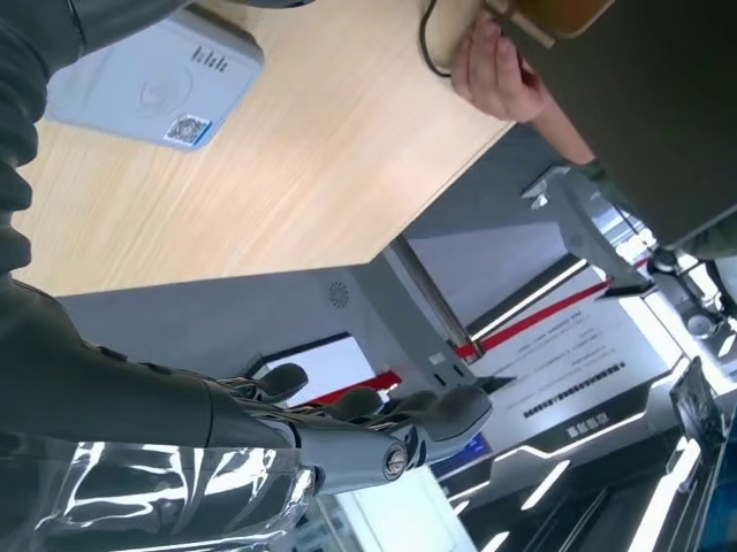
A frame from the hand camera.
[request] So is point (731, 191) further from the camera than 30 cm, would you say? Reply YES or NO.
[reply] NO
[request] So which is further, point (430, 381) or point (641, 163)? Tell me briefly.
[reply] Point (430, 381) is the more distant one.
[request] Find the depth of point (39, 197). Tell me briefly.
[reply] Roughly 32.4 cm.
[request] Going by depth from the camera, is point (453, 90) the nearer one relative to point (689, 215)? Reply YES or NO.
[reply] NO
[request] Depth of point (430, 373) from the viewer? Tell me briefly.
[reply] Around 148.7 cm.
